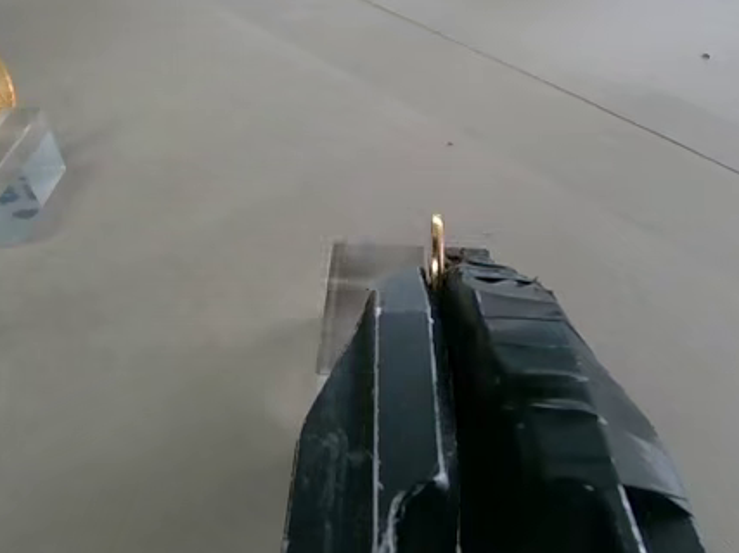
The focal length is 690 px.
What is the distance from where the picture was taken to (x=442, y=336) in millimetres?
80

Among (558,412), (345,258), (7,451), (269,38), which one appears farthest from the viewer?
(269,38)

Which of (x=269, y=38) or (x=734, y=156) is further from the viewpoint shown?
(x=269, y=38)

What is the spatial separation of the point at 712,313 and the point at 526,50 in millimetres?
121

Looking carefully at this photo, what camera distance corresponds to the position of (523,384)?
0.214ft

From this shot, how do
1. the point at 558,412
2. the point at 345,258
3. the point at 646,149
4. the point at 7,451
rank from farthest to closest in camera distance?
1. the point at 646,149
2. the point at 345,258
3. the point at 7,451
4. the point at 558,412

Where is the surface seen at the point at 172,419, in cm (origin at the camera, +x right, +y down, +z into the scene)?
(-3.9, 2.8, 13.6)

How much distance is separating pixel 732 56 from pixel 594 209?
0.10 meters

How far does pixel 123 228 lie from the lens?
0.17 metres

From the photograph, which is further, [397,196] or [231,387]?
[397,196]

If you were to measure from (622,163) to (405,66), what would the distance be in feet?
0.26

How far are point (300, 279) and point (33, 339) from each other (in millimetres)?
60

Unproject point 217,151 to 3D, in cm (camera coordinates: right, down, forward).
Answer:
(-4.4, -3.6, 19.6)

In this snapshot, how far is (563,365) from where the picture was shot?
68mm

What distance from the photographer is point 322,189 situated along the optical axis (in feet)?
0.60

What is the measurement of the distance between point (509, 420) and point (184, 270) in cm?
11.7

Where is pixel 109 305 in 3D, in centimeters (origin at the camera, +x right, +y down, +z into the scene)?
(-6.0, 0.6, 15.7)

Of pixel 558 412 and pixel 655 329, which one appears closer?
pixel 558 412

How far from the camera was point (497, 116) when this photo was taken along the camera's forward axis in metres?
0.21

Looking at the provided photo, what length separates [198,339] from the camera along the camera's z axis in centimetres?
15.0

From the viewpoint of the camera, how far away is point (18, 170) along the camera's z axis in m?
0.17

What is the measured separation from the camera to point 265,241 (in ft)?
0.56
